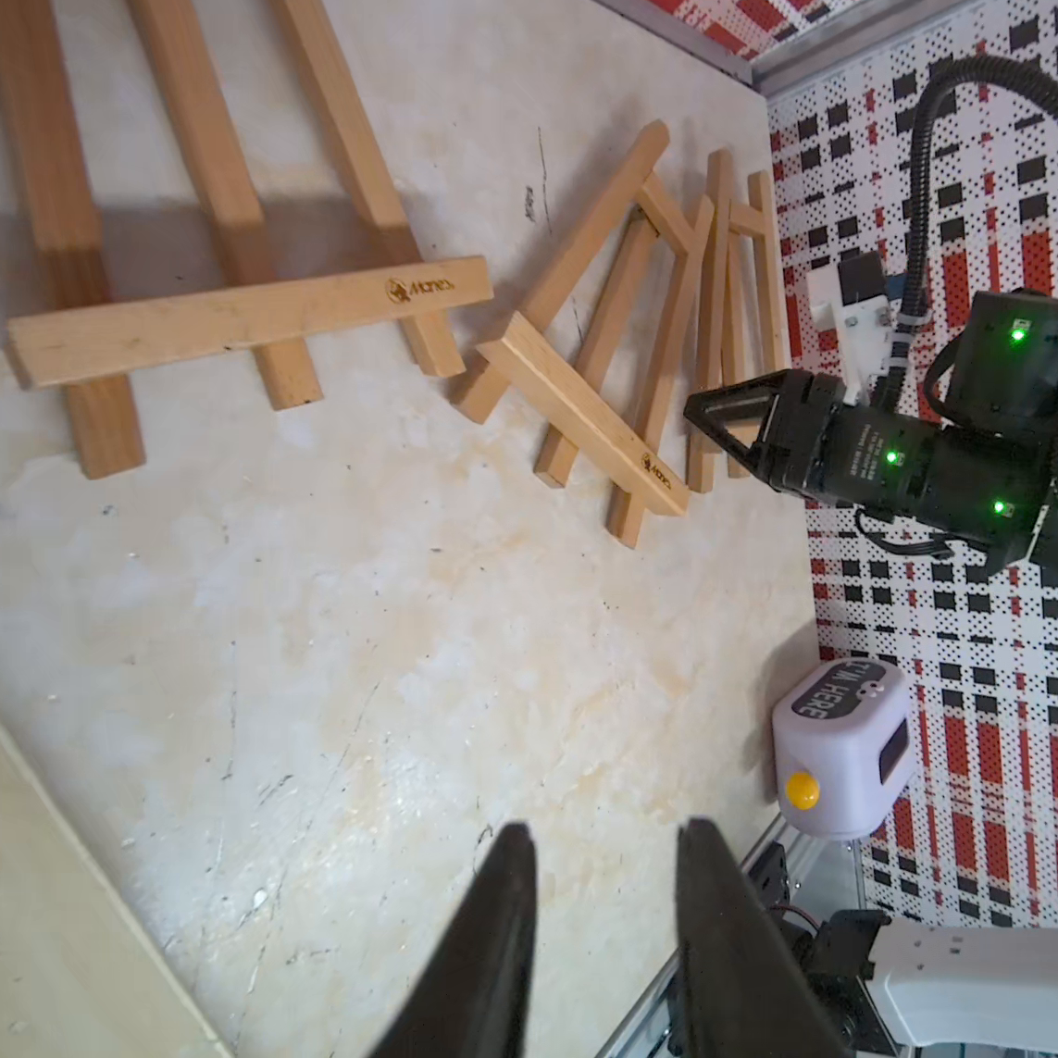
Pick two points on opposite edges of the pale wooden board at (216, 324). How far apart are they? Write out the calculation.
Actual size ≈ 18.9 cm
Edges: (10, 355), (489, 284)
Size in pixels = √((489 - 10)² + (355 - 284)²) = 484 px
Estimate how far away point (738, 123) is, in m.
0.62
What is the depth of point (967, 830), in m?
0.73
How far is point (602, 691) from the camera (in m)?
0.46
